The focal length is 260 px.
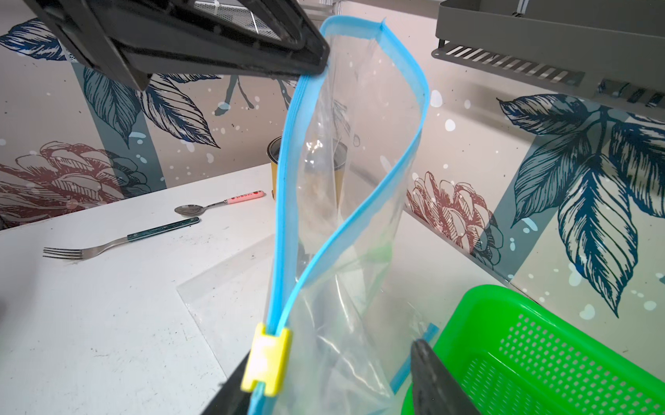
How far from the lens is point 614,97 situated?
246 mm

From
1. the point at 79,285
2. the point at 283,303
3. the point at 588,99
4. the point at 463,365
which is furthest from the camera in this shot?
the point at 79,285

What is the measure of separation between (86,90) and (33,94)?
0.069 metres

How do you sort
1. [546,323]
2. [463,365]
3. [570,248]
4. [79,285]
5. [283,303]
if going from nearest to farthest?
[283,303]
[546,323]
[463,365]
[79,285]
[570,248]

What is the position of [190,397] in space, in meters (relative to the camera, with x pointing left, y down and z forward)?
(0.167, 0.208, 0.318)

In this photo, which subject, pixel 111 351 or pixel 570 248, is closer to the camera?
pixel 111 351

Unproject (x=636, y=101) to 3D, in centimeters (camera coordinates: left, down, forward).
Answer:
(-28.7, -9.3, 23.6)

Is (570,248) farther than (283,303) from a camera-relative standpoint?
Yes

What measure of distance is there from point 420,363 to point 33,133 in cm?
71.5

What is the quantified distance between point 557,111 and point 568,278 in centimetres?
26.9

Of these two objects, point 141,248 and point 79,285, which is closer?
point 79,285

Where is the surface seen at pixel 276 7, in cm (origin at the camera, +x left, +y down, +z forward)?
(2.4, -8.0, 11.3)

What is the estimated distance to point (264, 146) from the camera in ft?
2.579

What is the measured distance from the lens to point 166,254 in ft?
1.549

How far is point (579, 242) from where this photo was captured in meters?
0.426

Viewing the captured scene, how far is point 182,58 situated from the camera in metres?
0.102

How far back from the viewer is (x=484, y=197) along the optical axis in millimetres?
529

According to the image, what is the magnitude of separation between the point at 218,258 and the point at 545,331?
502 mm

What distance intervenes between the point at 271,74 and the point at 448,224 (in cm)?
58.1

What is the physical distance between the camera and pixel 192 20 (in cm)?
9.1

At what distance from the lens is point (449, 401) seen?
0.217 feet

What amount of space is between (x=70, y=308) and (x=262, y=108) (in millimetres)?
544

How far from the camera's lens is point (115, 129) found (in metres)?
0.555
